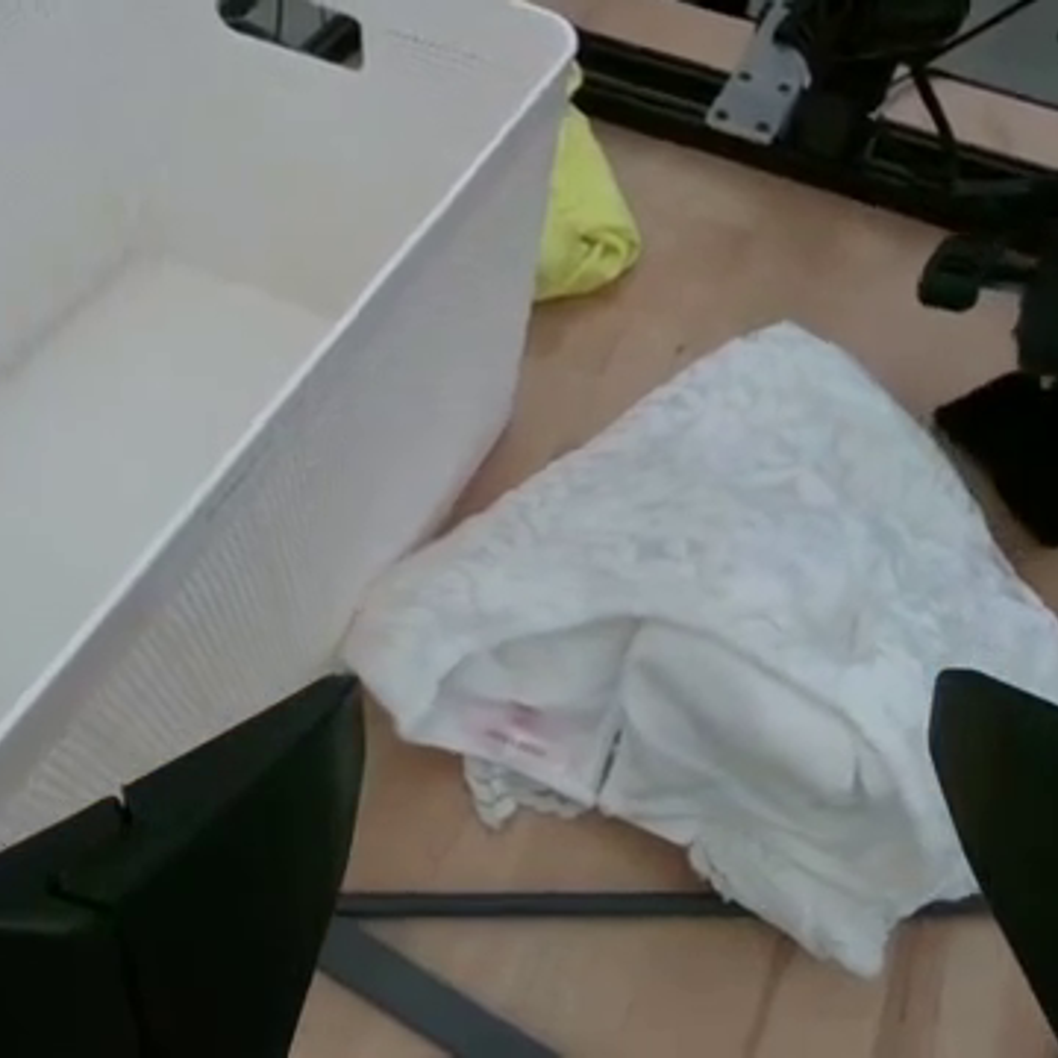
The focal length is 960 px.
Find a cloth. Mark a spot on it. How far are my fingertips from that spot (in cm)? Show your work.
Where the fingertips would meet: pixel (642, 706), depth ≈ 11.0 cm
Cloth: pixel (668, 642), depth ≈ 37.3 cm
Forward = object depth - fingertip depth = 37.3 - 11.0 = 26.3 cm
Right of the fingertips ≈ 3.5 cm
Down from the fingertips ≈ 2.1 cm
Distance = sqrt(forward^2 + right^2 + down^2) = sqrt(26.3^2 + 3.5^2 + 2.1^2) = 26.6 cm
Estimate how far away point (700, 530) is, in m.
0.410
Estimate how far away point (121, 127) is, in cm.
51.9
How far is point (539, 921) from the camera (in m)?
0.402
